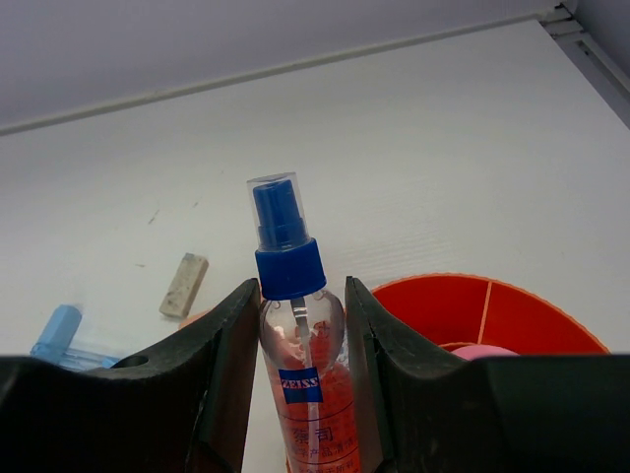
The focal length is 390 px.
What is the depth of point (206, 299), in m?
0.316
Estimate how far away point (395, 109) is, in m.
0.405
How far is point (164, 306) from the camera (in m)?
0.310
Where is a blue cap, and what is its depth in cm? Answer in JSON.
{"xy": [287, 255], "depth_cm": 12.6}
